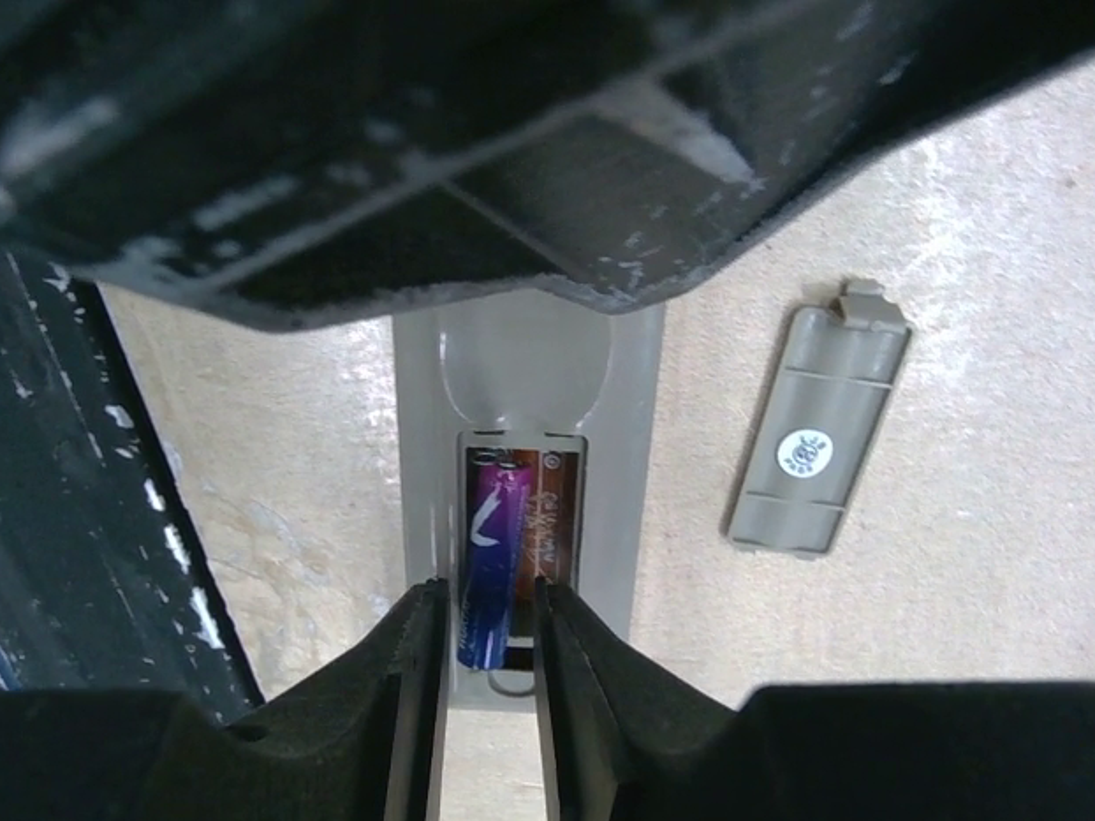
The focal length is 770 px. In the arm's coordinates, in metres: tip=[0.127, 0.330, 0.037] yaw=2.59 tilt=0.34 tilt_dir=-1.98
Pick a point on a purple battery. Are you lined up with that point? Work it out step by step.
Purple battery: pixel (500, 497)
Spot straight below the gripper: (492, 568)
Offset right in the image ≈ 0.001 m
Offset up in the image ≈ 0.015 m
Image right, in the arm's axes = (cos(yaw), sin(yaw)) = (cos(2.59), sin(2.59)) = (-0.852, 0.524)
Image up, in the arm's axes = (-sin(yaw), cos(yaw)) = (-0.524, -0.852)
Move = offset right × image right + offset up × image up = 0.001 × (-0.852, 0.524) + 0.015 × (-0.524, -0.852) = (-0.009, -0.012) m
Goal = tip + move = (0.127, 0.330) + (-0.009, -0.012) = (0.118, 0.318) m
Distance to move = √((-0.009)² + (-0.012)²) = 0.015 m
Lined up (within 0.02 m)? 0.015 < 0.02, so yes
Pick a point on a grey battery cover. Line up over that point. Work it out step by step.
Grey battery cover: pixel (847, 342)
Spot straight below the gripper: (492, 568)
Offset right in the image ≈ 0.067 m
Offset up in the image ≈ 0.039 m
Image right, in the arm's axes = (cos(yaw), sin(yaw)) = (cos(2.59), sin(2.59)) = (-0.852, 0.524)
Image up, in the arm's axes = (-sin(yaw), cos(yaw)) = (-0.524, -0.852)
Move = offset right × image right + offset up × image up = 0.067 × (-0.852, 0.524) + 0.039 × (-0.524, -0.852) = (-0.078, 0.002) m
Goal = tip + move = (0.127, 0.330) + (-0.078, 0.002) = (0.049, 0.332) m
Distance to move = √((-0.078)² + 0.002²) = 0.078 m
Lined up already (within 0.02 m)? 0.078 ≥ 0.02, so no
